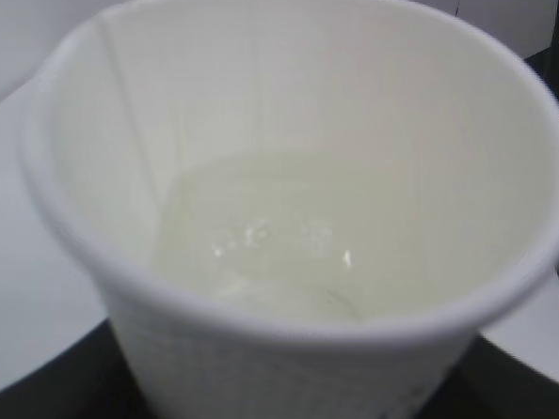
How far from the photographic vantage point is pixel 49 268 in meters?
0.364

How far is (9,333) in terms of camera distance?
319mm

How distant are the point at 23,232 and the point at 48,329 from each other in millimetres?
110

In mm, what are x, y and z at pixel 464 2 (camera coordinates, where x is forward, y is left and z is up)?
(859, -344, 387)

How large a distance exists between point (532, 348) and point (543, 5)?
83.0 centimetres

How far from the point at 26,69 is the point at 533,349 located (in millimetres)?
646

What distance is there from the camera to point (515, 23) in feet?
2.978

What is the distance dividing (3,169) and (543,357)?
1.604 ft

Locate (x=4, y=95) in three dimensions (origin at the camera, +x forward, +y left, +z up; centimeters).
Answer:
(58.2, 34.9, 14.5)

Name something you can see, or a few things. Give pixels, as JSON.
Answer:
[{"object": "cup", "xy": [292, 290]}]

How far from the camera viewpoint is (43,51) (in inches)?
24.81

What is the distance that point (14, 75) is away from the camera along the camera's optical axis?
1.941ft

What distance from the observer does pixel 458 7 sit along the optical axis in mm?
865

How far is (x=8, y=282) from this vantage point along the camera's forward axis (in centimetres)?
35.2

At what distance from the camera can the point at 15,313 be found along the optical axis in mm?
331
